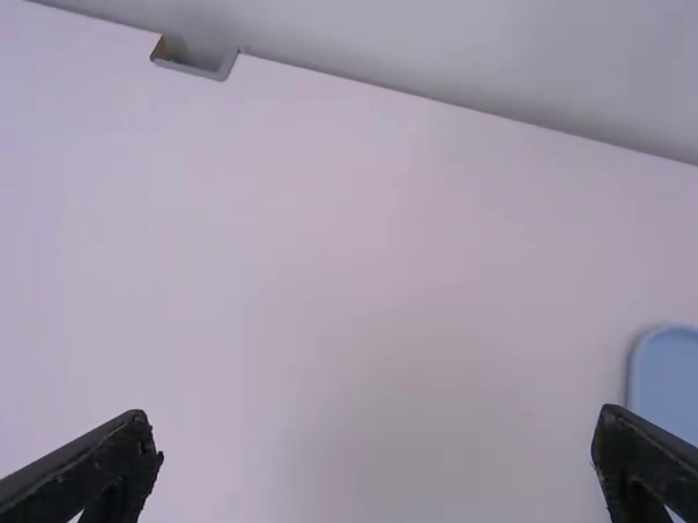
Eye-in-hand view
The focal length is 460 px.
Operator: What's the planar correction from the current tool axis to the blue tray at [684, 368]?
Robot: right by 19.9 cm, down by 11.1 cm
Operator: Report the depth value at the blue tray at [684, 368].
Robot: 28.8 cm
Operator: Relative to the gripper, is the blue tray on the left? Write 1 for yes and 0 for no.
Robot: 0
